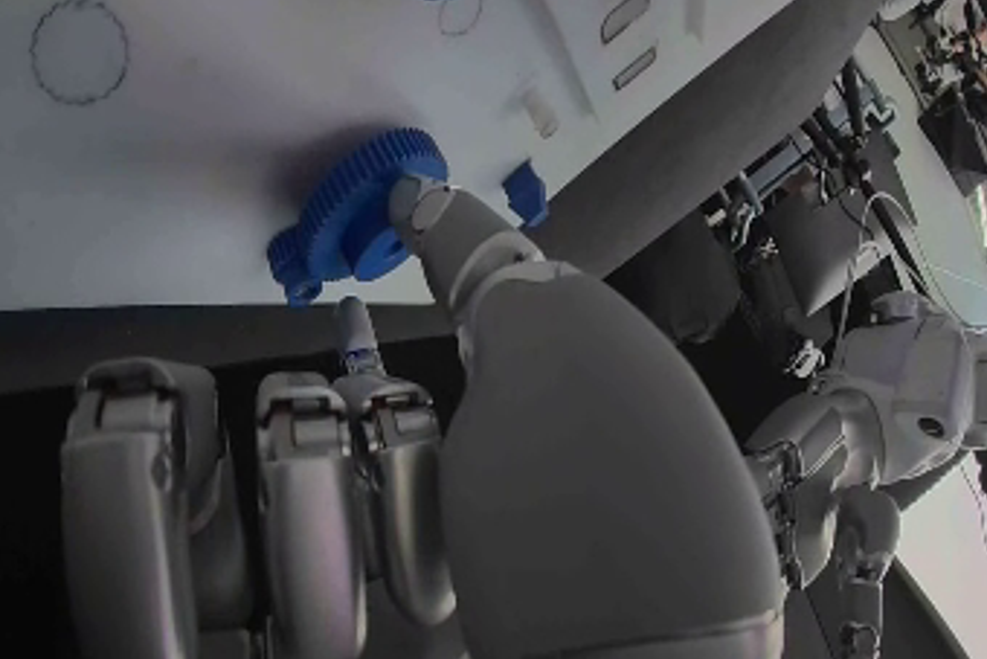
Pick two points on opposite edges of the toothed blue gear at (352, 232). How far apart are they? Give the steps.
Physical size ≈ 7.5 cm
Endpoints: (292, 304), (432, 137)
Size in the image = √((432 - 292)² + (304 - 137)²) = 218 px
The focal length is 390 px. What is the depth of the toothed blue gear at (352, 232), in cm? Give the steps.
Depth = focal length × physical size / size in the image = 390 × 7.5 / 218 = 13.4 cm
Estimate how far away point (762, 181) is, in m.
1.102
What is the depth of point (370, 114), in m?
0.114
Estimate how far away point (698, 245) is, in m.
1.145
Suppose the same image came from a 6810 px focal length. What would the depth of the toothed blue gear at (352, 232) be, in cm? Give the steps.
Depth = focal length × physical size / size in the image = 6810 × 7.5 / 218 = 234.3 cm
